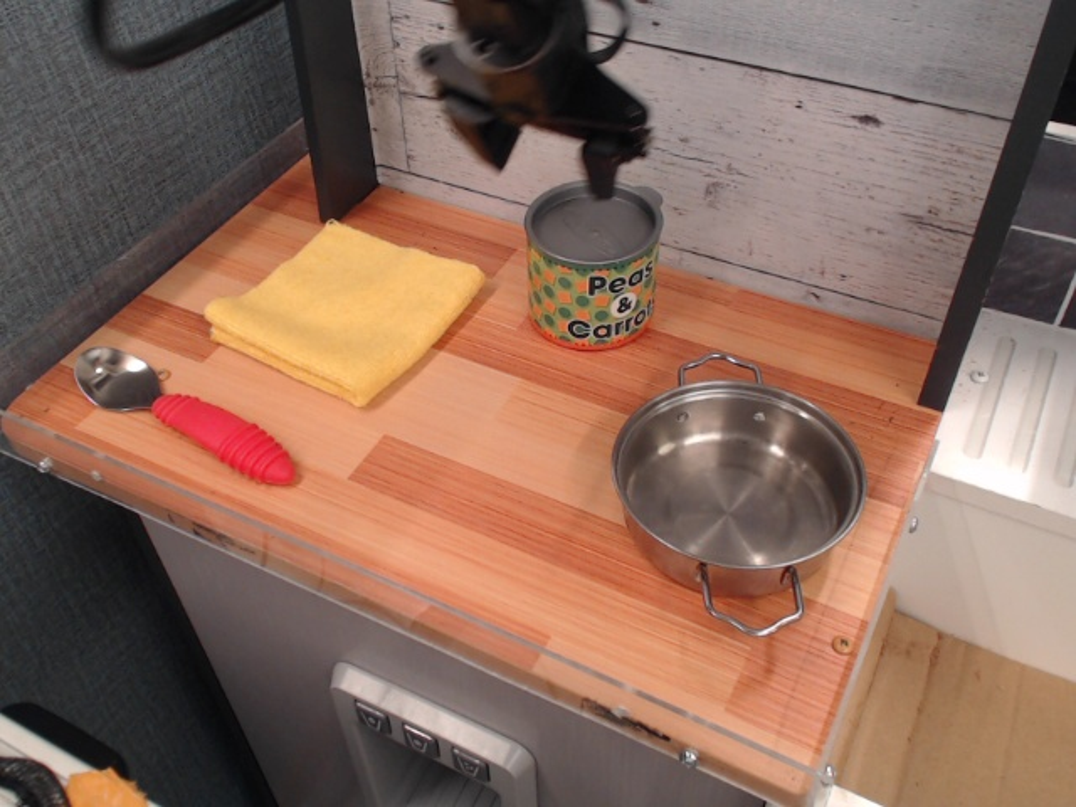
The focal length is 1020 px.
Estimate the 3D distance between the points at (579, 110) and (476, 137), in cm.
6.1
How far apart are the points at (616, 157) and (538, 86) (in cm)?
5.2
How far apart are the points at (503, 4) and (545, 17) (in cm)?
1.9
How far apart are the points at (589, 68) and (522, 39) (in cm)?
6.3
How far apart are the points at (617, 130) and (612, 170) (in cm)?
2.6
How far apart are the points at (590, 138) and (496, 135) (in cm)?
6.3
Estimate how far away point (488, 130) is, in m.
0.466
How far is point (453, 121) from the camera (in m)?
0.452
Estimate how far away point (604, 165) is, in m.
0.431
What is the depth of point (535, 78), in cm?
38.8
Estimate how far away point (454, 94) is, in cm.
44.3
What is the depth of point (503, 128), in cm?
48.2
